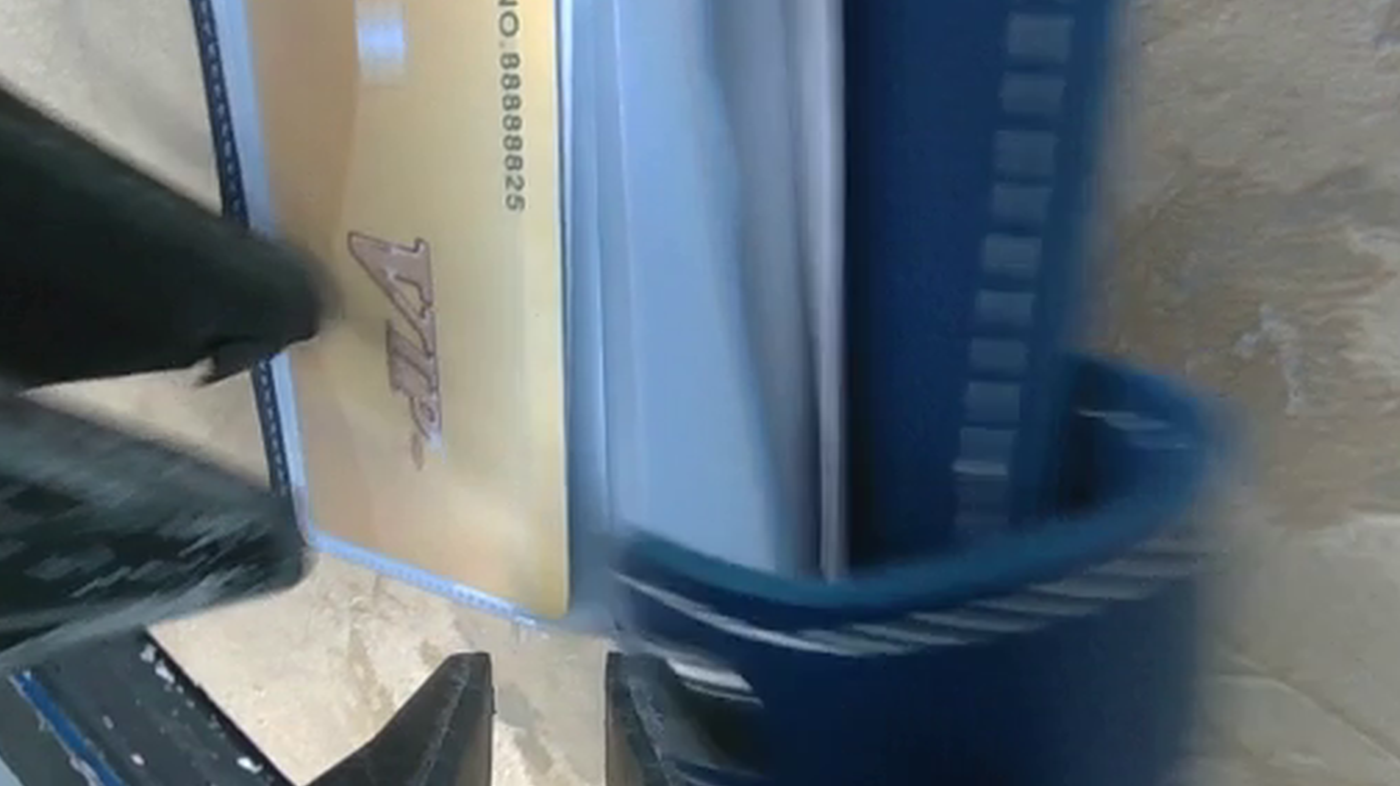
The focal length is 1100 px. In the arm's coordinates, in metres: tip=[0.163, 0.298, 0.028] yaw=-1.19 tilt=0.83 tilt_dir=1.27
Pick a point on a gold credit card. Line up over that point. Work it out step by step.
Gold credit card: at (404, 51)
Where the gripper would land: (622, 633)
Error right in the image ≈ -0.020 m
Error up in the image ≈ 0.078 m
Image right, in the arm's axes = (cos(yaw), sin(yaw)) = (cos(-1.19), sin(-1.19)) = (0.372, -0.928)
Image up, in the arm's axes = (-sin(yaw), cos(yaw)) = (0.928, 0.372)
Move = error right · image right + error up · image up = -0.020 · (0.372, -0.928) + 0.078 · (0.928, 0.372) = (0.065, 0.048) m
New position = tip + move = (0.163, 0.298) + (0.065, 0.048) = (0.228, 0.346) m
Length of the move = √(0.065² + 0.048²) = 0.081 m
Lined up to begin with (within 0.02 m)? 0.081 ≥ 0.02, so no
